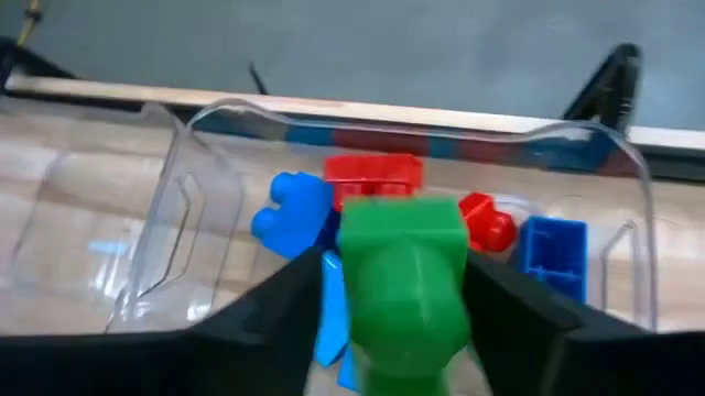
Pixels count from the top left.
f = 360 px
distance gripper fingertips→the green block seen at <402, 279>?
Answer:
3.0 cm
